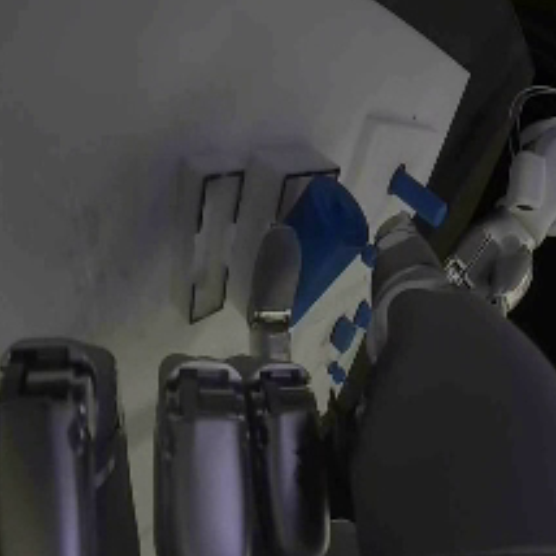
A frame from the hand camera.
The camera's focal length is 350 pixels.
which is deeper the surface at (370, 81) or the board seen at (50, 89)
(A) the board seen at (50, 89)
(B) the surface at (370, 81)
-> (B)
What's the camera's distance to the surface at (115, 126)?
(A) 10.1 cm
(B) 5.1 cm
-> (A)
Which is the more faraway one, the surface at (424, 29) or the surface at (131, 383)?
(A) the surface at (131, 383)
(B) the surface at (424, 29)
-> (B)
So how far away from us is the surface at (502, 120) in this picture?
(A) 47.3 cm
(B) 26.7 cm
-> (A)
